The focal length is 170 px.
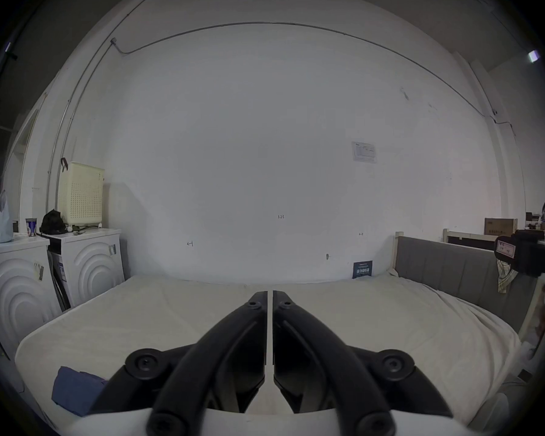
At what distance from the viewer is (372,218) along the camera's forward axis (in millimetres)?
1206

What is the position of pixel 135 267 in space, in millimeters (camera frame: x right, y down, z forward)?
(-1142, 422, 1114)

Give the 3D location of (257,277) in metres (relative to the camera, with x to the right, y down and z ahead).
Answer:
(-0.101, 0.416, 1.160)

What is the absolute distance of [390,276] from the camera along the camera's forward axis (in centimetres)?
106.8

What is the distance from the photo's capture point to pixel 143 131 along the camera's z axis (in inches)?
43.23

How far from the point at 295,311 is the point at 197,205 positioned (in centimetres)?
119.1

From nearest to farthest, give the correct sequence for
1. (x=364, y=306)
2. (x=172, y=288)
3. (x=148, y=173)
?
1. (x=364, y=306)
2. (x=172, y=288)
3. (x=148, y=173)

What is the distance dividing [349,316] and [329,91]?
1604 millimetres

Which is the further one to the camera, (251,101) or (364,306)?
(251,101)

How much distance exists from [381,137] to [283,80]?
95.9cm

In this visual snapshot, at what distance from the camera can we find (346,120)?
1.182 metres

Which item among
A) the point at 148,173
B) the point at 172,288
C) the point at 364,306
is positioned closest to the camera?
the point at 364,306

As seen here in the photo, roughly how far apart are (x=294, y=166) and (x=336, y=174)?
309mm

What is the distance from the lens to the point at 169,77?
1085mm

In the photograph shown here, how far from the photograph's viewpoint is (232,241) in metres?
1.153

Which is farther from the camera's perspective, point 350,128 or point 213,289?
point 350,128

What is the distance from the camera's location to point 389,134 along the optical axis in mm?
1209

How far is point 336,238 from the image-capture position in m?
1.192

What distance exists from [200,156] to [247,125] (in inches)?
15.97

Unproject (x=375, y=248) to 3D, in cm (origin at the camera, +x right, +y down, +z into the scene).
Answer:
(81.3, 23.9, 121.1)

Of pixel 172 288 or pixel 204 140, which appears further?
pixel 204 140

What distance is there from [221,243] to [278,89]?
4.181 feet

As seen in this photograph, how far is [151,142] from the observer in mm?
1107
